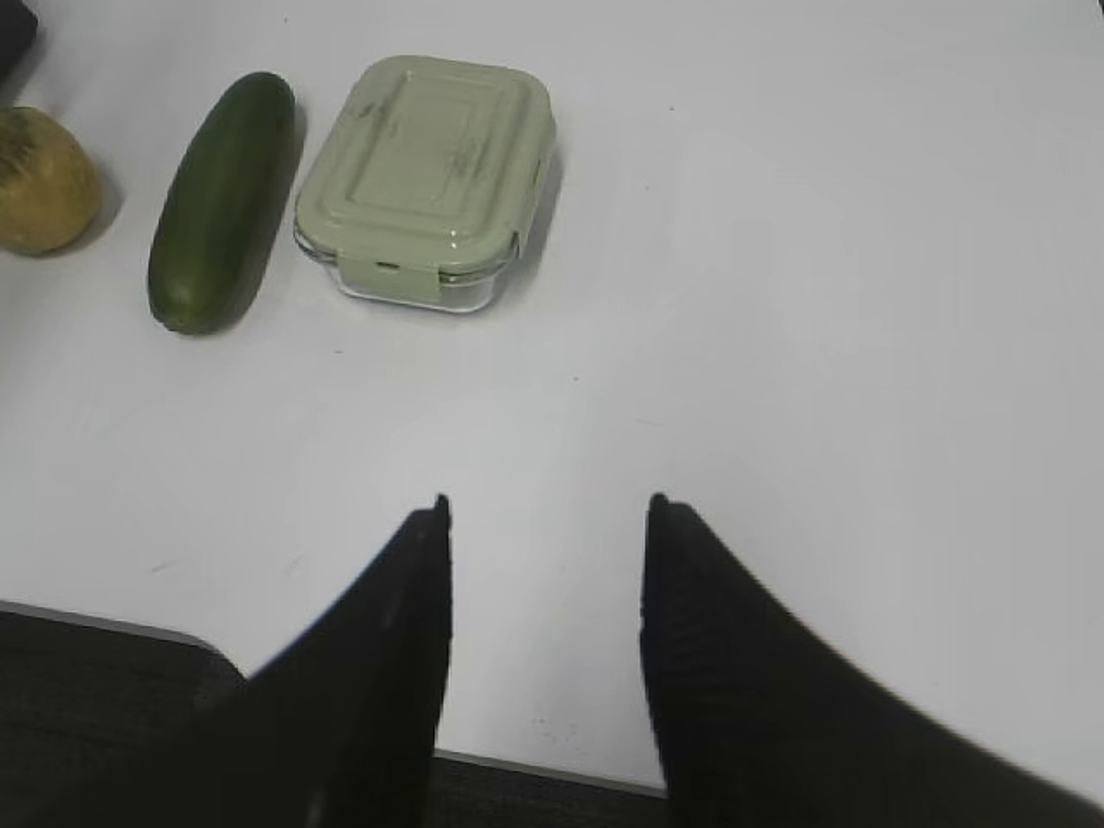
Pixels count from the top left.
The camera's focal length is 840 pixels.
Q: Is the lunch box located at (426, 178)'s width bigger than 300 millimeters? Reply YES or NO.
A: NO.
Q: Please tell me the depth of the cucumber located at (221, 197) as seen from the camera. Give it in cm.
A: 41.3 centimeters or so.
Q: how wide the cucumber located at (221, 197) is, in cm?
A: Probably around 5.8 centimeters.
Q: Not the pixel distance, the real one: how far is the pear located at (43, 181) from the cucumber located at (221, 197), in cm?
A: I'd say 8.1 centimeters.
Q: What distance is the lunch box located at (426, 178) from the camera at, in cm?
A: 39.6 centimeters, roughly.
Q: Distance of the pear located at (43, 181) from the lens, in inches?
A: Somewhere near 15.9 inches.
